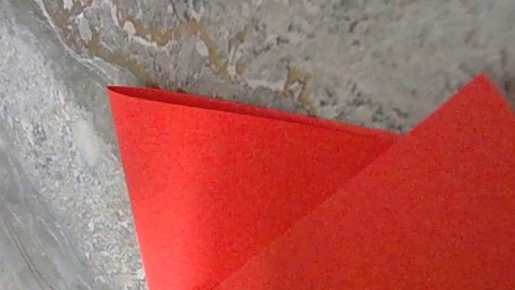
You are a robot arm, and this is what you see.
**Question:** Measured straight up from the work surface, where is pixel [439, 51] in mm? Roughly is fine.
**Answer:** 0mm

